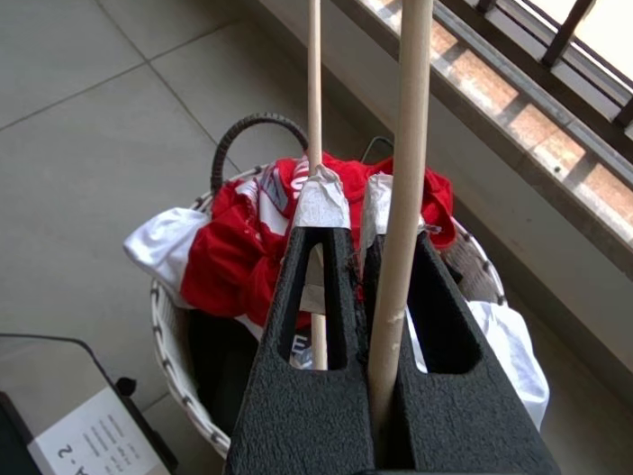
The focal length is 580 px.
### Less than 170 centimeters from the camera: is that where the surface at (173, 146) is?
yes

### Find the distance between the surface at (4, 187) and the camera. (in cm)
101.8

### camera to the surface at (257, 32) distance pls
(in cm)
123.9

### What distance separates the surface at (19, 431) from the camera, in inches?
23.7

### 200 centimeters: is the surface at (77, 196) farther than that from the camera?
no

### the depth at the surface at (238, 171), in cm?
106.4

